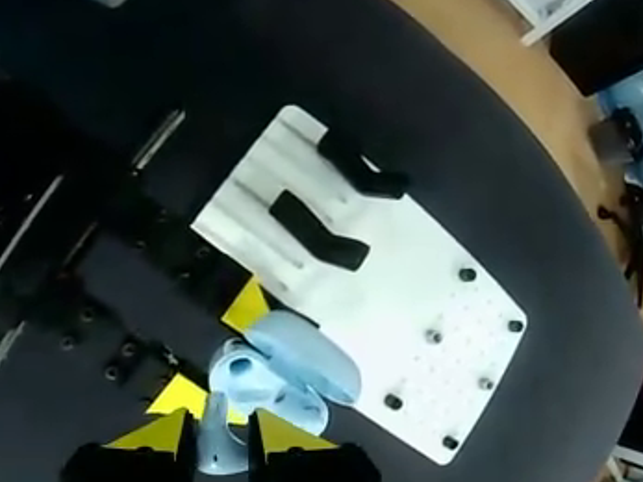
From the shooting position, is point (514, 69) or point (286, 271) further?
point (514, 69)

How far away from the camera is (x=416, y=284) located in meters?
0.31

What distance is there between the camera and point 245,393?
133mm

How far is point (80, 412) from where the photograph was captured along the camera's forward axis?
0.22m

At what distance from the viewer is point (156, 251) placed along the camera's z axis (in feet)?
0.43

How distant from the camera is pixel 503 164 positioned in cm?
36.3

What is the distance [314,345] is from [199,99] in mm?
220

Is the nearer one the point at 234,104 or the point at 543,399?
the point at 234,104

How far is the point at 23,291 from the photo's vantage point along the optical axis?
0.10 m

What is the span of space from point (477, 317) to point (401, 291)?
0.279ft

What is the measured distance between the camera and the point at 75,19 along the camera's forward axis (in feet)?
0.81

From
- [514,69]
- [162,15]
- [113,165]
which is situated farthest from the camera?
[514,69]

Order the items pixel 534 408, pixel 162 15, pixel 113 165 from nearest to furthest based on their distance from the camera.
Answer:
pixel 113 165
pixel 162 15
pixel 534 408

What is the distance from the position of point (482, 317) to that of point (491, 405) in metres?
0.09

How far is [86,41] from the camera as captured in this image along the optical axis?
24.9 centimetres

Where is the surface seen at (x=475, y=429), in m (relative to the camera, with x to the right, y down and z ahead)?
(0.154, 0.170, 0.321)

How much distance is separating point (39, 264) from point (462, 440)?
351mm

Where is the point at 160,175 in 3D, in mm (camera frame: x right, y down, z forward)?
(-111, -48, 257)

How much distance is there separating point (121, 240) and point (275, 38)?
24.6cm

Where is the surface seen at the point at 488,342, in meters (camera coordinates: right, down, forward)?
(0.155, 0.086, 0.327)

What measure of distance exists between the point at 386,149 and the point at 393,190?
2.49 inches

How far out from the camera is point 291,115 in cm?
28.8

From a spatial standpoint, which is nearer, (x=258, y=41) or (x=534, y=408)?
(x=258, y=41)
